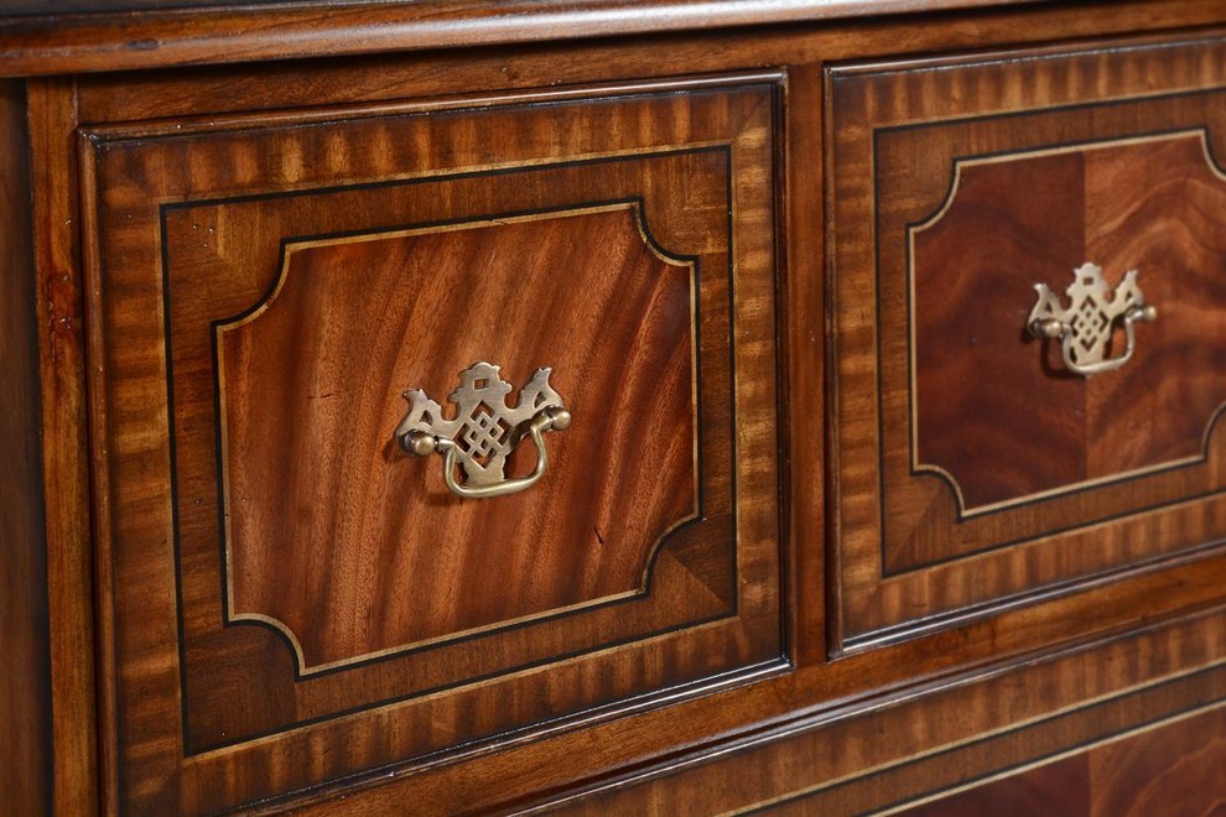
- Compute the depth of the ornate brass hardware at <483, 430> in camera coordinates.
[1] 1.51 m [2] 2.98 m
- 1
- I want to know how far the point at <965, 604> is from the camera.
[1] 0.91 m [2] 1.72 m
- 2
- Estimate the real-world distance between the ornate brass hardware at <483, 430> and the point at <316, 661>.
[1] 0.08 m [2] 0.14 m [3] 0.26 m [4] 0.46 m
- 2
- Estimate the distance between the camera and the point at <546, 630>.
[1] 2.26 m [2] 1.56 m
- 2
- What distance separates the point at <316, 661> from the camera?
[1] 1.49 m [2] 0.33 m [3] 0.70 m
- 1
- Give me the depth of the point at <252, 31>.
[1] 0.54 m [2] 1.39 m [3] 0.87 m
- 2
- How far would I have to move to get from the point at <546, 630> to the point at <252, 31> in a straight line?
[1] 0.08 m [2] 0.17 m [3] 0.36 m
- 3
